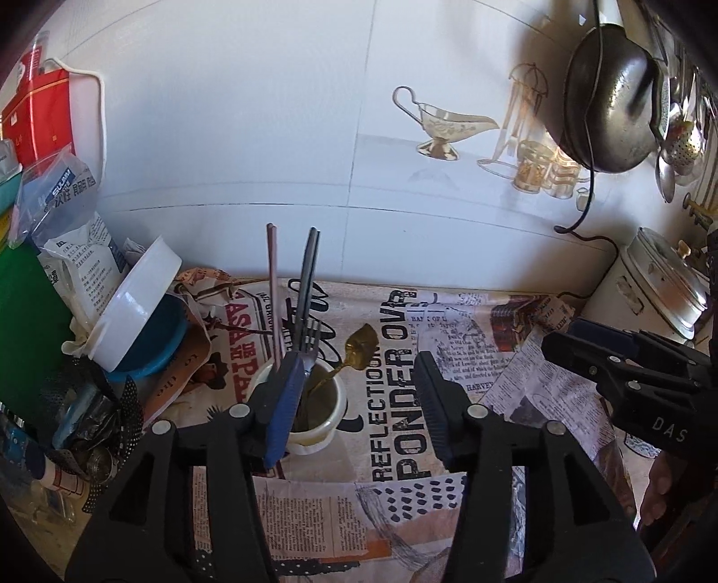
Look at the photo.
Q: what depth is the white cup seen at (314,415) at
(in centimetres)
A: 23.9 cm
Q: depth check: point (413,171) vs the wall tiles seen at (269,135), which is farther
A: point (413,171)
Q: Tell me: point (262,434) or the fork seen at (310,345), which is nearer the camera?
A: point (262,434)
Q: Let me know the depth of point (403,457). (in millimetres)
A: 281 mm
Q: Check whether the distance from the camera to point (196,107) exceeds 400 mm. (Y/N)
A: N
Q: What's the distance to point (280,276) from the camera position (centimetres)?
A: 40.2 cm
